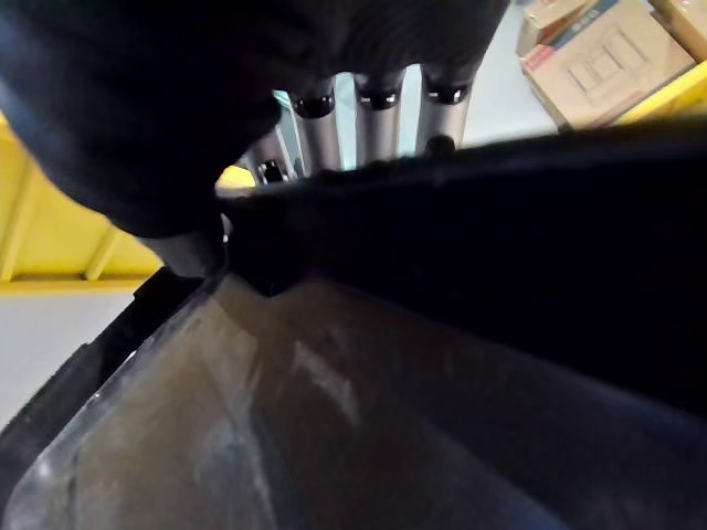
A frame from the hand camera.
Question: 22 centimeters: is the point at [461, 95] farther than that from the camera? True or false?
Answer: False

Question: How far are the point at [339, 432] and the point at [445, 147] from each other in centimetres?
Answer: 8.8 centimeters

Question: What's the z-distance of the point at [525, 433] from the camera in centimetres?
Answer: 6.3 centimeters

